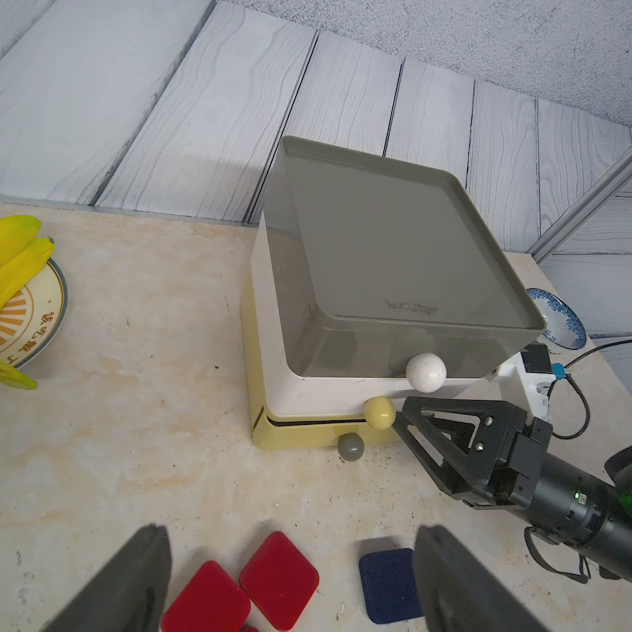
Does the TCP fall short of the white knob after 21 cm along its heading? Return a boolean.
False

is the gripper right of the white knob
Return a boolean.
False

